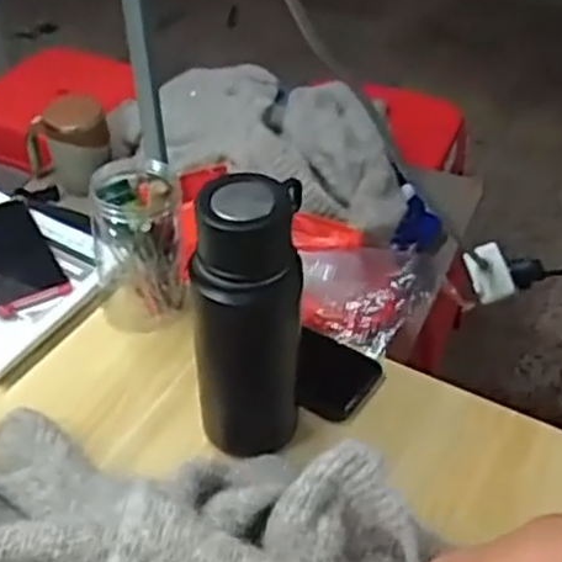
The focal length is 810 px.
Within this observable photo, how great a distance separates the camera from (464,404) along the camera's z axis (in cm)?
73.0

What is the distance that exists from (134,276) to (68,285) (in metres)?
0.083

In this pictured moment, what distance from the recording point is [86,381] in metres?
0.764

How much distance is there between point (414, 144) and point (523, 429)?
2.952 ft

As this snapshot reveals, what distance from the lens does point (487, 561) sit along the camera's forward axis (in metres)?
0.434

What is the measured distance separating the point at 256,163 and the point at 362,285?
0.254 metres

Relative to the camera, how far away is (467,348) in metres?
1.638

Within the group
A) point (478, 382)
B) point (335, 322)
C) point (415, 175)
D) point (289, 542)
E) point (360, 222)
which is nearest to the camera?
point (289, 542)

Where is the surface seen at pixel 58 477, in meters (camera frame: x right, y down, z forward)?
(-0.165, 0.145, 0.605)

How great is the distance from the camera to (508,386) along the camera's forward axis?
5.403ft

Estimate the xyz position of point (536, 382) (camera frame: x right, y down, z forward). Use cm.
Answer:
(51.3, 20.3, 165.5)

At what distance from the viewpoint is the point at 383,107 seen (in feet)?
4.621

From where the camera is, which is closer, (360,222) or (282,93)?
(360,222)

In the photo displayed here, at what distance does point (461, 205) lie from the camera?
130.9 centimetres

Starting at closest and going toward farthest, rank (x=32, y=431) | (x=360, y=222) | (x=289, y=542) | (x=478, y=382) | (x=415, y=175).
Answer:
(x=289, y=542), (x=32, y=431), (x=360, y=222), (x=415, y=175), (x=478, y=382)

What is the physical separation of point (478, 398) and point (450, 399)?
0.025 m

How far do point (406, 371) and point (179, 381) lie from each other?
207 millimetres

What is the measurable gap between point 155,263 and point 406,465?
0.285 metres

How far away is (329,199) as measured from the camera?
41.08 inches

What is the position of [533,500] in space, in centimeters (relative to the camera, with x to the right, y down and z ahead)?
(21.0, 18.3, 69.1)

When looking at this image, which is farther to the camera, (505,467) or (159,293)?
(159,293)

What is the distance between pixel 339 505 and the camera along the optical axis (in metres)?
0.493

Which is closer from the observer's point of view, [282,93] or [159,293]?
[159,293]
